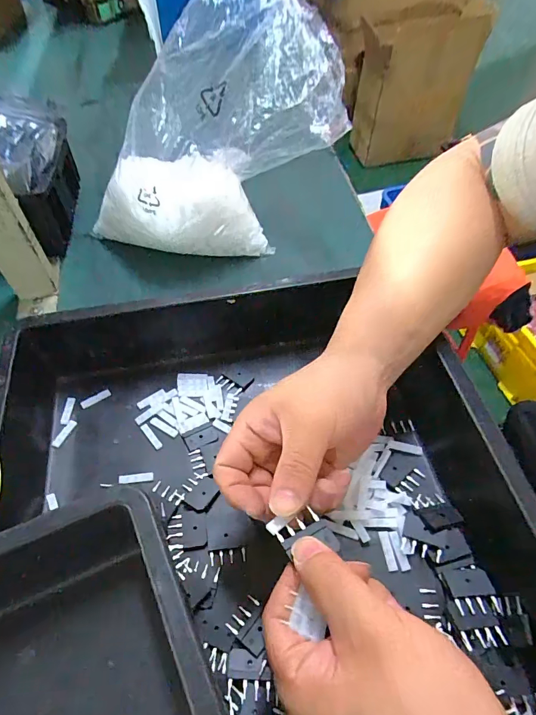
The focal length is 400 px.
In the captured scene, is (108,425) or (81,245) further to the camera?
(81,245)

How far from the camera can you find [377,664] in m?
0.150

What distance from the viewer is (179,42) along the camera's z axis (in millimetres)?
461

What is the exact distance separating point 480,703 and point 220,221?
0.479m

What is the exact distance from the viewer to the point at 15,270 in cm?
47.1

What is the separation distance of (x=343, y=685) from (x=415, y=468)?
21.3 cm

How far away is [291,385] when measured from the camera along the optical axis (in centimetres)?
25.1

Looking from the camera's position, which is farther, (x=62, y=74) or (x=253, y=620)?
(x=62, y=74)

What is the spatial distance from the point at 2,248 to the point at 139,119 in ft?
0.673

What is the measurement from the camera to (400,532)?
296mm

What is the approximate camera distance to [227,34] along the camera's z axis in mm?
433

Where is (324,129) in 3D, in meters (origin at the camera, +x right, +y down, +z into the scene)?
(0.058, -0.237, 0.504)

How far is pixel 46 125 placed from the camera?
543mm

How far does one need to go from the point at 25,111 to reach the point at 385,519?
24.10 inches

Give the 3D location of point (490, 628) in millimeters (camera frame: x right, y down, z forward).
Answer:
(149, 184, 247)

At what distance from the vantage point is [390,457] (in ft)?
1.106

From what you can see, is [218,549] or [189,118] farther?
[189,118]

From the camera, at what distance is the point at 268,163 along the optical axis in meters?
0.484

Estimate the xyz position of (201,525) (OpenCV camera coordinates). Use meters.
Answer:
(-0.054, 0.139, 0.297)

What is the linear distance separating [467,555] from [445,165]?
302mm

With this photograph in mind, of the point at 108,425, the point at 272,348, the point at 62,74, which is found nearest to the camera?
the point at 108,425

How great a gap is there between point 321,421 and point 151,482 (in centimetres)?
17.6

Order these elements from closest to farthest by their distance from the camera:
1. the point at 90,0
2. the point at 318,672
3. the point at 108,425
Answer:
the point at 318,672 → the point at 108,425 → the point at 90,0
